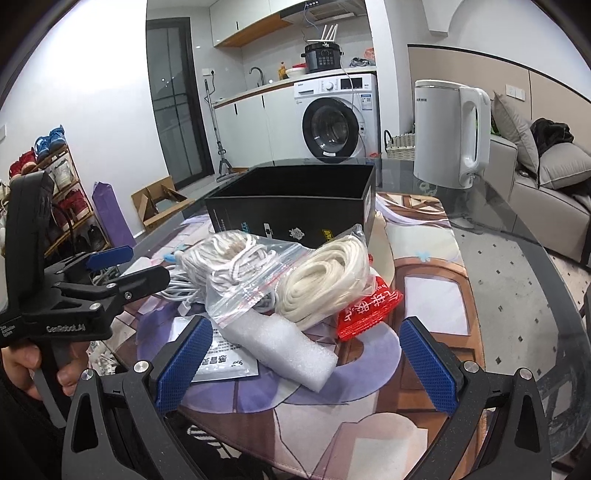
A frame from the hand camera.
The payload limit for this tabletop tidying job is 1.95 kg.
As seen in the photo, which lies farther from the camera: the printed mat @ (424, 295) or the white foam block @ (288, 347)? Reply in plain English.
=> The more distant is the printed mat.
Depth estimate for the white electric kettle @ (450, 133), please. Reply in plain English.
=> Roughly 12.7 inches.
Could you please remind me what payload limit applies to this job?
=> The payload limit for this job is 1.95 kg.
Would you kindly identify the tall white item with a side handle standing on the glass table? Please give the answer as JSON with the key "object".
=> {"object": "electric kettle"}
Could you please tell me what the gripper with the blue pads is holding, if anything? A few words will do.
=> Nothing; its jaws are empty.
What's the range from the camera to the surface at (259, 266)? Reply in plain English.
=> That's 5.5 inches.
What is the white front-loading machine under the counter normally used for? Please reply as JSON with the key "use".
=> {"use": "washing clothes"}
